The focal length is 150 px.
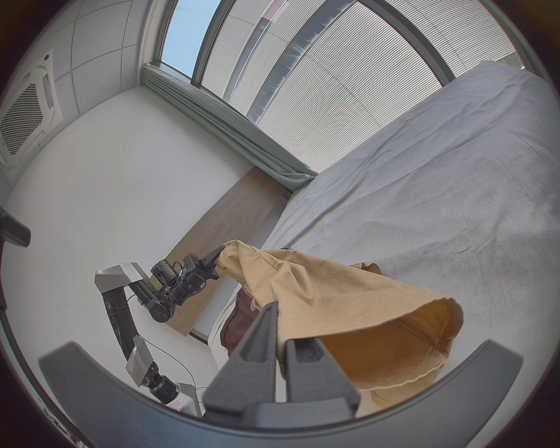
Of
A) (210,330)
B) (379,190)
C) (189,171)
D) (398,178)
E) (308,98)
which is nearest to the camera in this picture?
(398,178)

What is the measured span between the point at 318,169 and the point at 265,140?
538 millimetres

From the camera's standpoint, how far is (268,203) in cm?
136.6

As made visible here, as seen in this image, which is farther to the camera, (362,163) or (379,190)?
(362,163)

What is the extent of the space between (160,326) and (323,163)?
5.592 feet

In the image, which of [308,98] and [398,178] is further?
[308,98]

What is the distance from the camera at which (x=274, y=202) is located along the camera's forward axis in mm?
1411

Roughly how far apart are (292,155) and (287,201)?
0.474 meters

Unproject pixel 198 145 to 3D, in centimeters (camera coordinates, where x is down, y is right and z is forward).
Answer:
(-76.6, -79.2, 125.8)

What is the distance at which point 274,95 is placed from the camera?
98.6 cm

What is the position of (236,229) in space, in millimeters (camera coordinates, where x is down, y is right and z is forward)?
(38, -330, 1135)

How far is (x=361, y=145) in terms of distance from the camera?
88.8 centimetres

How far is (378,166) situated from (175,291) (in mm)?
846

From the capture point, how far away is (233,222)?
1140 mm

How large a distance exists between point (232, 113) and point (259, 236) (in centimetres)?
110.0

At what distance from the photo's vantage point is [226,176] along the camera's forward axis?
4.254 ft

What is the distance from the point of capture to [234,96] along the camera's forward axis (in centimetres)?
110.4

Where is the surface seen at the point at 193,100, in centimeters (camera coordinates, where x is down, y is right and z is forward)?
(-119.3, -83.7, 107.9)

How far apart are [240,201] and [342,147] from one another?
94.2cm

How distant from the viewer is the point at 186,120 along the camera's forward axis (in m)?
1.266

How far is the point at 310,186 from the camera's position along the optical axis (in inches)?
47.21

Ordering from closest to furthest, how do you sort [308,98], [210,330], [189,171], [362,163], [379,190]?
[379,190], [362,163], [210,330], [308,98], [189,171]

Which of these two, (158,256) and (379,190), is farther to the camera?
(158,256)
